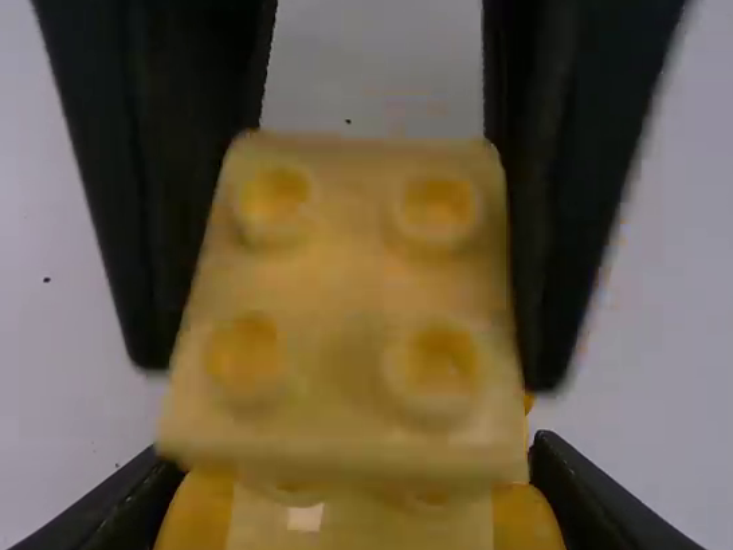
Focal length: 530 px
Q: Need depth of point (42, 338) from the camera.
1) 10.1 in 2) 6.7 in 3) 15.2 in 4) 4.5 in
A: 4)
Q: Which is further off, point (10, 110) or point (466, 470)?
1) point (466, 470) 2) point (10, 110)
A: 2)
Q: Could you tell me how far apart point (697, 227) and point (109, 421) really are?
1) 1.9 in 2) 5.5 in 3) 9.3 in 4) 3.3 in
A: 2)
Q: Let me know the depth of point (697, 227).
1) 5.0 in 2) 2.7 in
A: 1)
